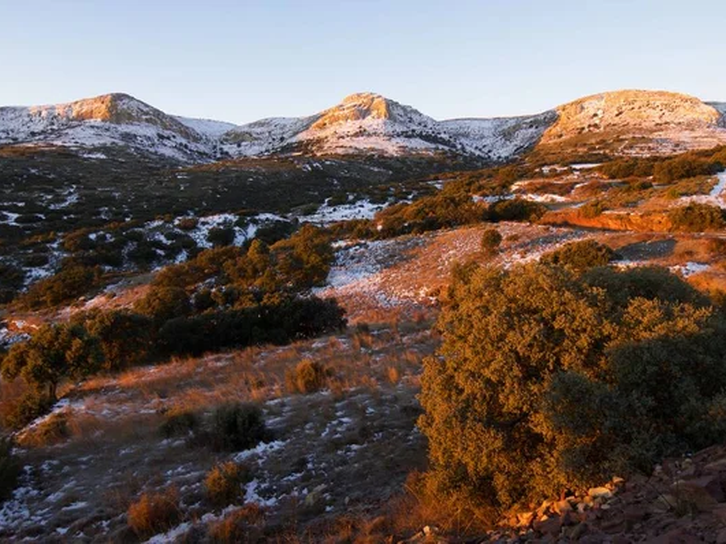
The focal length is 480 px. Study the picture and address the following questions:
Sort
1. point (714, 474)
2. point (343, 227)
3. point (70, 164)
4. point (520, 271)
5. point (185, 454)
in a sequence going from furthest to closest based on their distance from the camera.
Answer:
point (70, 164) > point (343, 227) > point (185, 454) > point (520, 271) > point (714, 474)

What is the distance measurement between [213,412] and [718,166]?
4352 centimetres

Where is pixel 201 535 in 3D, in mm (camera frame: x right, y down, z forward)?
(-1877, 3060, 5569)

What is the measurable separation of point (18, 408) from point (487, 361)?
9.77 meters

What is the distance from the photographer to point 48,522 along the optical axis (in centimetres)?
620

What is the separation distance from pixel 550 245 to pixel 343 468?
17.6 metres

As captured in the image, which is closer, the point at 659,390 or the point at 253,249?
the point at 659,390

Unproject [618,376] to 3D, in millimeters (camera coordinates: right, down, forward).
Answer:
(2606, 1067, 4991)

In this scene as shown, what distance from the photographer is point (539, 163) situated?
74176 millimetres

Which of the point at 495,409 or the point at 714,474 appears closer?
the point at 714,474

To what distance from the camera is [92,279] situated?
2709cm

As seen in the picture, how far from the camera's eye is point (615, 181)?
1618 inches

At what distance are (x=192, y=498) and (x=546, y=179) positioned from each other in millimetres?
48514

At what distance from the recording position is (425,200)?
124 feet

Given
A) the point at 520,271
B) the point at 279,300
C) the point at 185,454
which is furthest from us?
the point at 279,300

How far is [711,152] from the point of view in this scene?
166ft

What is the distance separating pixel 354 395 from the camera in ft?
31.6

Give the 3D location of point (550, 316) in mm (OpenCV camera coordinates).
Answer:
(2129, 506, 5546)

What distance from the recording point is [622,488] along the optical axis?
4.29 meters

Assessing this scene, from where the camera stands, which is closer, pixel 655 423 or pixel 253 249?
pixel 655 423

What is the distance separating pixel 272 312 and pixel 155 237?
2503 centimetres

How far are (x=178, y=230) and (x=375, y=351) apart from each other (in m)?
30.7

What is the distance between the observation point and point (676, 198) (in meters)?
27.8
